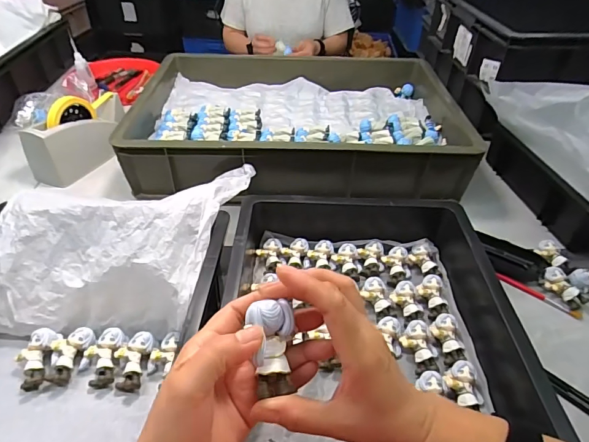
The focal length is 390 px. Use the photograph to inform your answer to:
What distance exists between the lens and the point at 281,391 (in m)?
0.25

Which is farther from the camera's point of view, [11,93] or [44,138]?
[11,93]

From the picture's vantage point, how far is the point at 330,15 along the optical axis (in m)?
1.13

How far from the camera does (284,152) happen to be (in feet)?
2.14

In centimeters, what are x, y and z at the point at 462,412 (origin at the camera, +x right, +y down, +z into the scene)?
(11.5, 13.2, 27.0)

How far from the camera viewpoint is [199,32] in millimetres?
1903

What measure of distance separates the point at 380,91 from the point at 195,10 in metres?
1.40

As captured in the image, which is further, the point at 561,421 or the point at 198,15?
the point at 198,15

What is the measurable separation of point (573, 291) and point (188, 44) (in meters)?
1.92

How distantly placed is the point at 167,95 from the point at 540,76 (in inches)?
26.43

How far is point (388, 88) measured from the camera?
84.6 centimetres

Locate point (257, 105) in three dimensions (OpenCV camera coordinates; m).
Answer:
(-0.075, -0.233, 0.793)

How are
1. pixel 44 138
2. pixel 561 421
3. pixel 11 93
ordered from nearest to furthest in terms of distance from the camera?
pixel 561 421 < pixel 44 138 < pixel 11 93

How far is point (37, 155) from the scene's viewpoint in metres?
0.64

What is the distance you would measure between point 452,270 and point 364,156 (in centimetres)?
20.7

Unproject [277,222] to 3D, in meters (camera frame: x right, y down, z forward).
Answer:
(-0.027, 0.002, 0.611)

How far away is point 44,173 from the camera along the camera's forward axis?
0.66 m

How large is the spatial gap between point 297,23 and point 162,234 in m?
0.92

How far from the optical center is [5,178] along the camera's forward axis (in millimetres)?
676

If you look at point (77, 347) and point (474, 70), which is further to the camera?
point (474, 70)

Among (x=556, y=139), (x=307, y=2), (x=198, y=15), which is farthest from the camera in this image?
(x=198, y=15)

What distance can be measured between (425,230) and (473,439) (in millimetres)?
336

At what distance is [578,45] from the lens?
0.61 metres
